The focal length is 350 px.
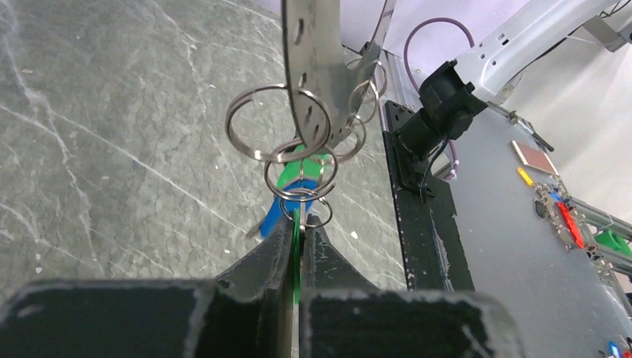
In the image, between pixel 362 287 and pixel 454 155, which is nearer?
pixel 362 287

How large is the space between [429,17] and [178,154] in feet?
1.961

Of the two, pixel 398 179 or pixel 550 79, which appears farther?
pixel 550 79

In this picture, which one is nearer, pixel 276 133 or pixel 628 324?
pixel 276 133

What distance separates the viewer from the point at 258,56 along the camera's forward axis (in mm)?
535

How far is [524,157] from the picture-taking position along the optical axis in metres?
0.810

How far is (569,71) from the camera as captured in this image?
3.291ft

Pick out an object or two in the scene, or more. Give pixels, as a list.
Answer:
- keyring (324, 119)
- green key (291, 177)

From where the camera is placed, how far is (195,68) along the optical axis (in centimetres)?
45.3

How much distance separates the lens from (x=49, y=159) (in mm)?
301

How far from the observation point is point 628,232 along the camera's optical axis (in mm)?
840

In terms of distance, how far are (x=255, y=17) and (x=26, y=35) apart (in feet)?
1.093

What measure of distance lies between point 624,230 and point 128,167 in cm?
107.4

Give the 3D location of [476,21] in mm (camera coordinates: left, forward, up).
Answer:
(-339, 717, 332)

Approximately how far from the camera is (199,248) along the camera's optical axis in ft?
1.057

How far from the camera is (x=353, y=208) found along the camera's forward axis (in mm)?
449

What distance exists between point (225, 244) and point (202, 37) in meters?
0.321

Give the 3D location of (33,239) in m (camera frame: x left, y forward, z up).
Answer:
(0.218, 0.264, -0.047)
